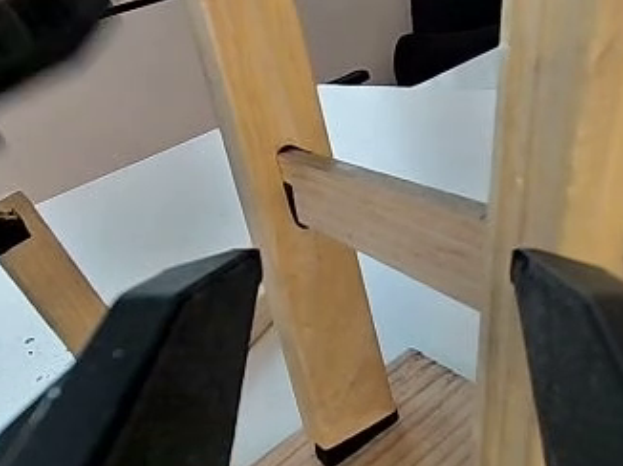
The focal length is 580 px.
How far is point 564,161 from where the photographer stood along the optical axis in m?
0.09

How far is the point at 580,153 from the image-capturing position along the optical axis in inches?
3.36

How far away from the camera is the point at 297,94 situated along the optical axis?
21.4cm

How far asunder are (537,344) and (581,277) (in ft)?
0.05

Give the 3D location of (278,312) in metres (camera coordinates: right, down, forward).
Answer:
(-0.012, 0.031, 0.228)

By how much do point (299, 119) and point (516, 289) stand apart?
0.13 m

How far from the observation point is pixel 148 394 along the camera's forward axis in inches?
2.66

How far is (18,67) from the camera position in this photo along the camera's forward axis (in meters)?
0.26

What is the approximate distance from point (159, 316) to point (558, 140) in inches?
2.50

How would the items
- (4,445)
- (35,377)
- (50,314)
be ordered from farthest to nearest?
(35,377) > (50,314) > (4,445)

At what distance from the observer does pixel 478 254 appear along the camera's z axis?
0.430 ft

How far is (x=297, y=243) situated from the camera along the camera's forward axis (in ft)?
0.72

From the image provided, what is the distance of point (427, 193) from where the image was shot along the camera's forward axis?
150 millimetres

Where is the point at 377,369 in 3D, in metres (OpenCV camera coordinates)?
(0.027, 0.056, 0.236)

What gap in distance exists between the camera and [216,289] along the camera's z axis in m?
0.09

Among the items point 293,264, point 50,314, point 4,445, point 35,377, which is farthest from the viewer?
point 35,377

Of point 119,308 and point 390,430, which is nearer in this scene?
point 119,308

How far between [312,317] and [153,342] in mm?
153

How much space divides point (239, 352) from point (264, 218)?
12.0 centimetres

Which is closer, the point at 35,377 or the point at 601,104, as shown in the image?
the point at 601,104

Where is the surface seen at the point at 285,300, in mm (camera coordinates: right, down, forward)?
(-9, 25, 220)
